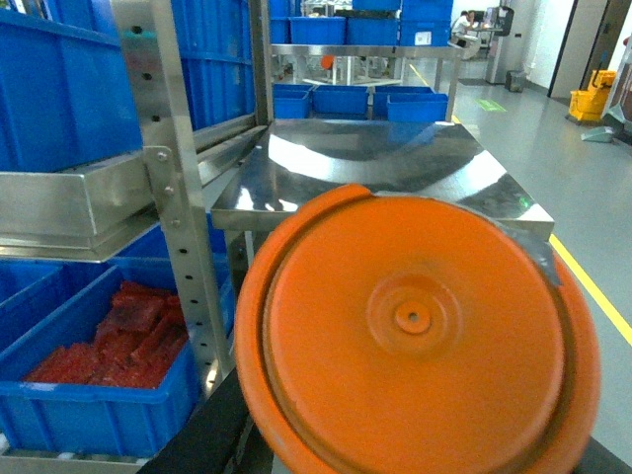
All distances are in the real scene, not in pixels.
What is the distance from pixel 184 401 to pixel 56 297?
567 millimetres

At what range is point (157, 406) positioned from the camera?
0.67 meters

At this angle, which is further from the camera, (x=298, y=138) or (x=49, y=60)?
(x=298, y=138)

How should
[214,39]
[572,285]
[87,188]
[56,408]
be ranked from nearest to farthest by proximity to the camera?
[572,285], [87,188], [56,408], [214,39]

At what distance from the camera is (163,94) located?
471 millimetres

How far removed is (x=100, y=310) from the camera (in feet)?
3.30

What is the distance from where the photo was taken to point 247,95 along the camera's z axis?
114.0cm

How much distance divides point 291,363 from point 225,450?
0.02 m

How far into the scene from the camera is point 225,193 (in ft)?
2.28

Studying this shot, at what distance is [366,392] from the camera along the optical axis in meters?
0.07

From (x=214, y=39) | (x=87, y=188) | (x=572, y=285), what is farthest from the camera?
(x=214, y=39)

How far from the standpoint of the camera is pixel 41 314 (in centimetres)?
100.6

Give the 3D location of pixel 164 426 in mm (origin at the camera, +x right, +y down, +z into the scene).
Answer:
(-278, 315, 688)

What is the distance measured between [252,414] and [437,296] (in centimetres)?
3.7

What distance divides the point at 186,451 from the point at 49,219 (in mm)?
446

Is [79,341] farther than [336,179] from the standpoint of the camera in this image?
Yes

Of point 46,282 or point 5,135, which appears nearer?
point 5,135

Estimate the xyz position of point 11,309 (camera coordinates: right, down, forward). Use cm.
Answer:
(-72.4, 14.7, 91.4)

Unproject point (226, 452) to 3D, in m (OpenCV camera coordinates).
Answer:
(-0.016, 0.034, 0.064)

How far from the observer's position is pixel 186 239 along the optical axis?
0.58 metres

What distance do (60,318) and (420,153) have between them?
2.895ft

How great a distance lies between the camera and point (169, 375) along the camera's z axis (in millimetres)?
690

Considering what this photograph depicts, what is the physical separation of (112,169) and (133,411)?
1.439 ft
